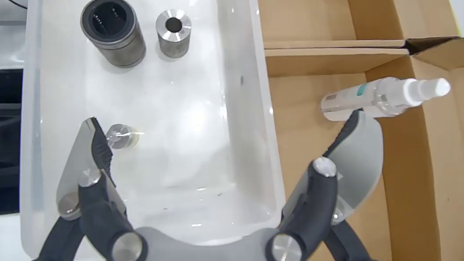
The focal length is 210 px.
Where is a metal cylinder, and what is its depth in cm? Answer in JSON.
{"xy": [110, 24], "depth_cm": 23.0}
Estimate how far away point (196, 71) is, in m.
0.278
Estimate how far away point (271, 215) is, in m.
0.173
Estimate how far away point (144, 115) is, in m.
0.260
